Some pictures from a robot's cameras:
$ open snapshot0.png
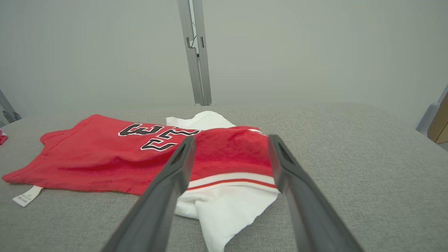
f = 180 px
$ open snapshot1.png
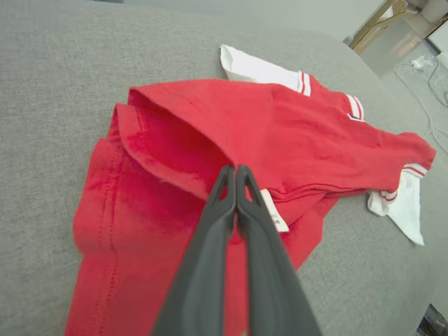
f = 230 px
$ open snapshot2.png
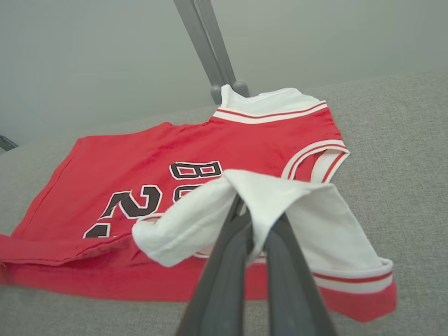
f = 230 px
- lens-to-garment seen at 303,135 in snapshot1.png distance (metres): 0.21
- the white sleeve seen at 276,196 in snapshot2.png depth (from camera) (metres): 0.09
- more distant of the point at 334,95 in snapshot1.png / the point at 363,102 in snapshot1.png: point at 363,102 in snapshot1.png
